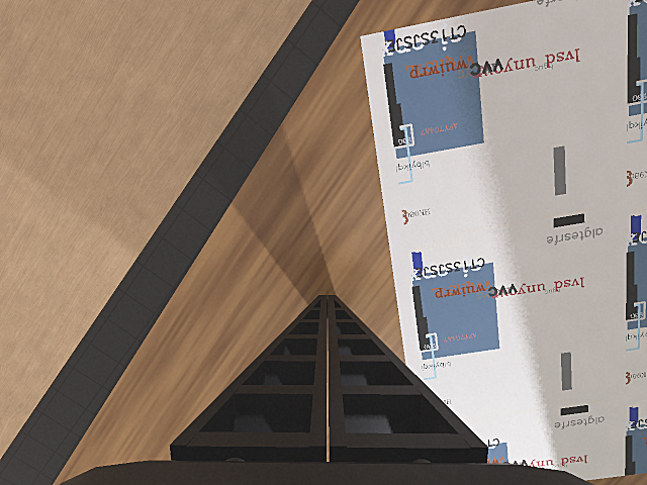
For alignment with the sheet of paper at [523, 223], is a rightward move of the end effector required?
(1) Yes (2) No
-> 1
In the camera's picture, would you move the gripper up or down to point at the sheet of paper at [523, 223]?
(1) up (2) down
-> 1
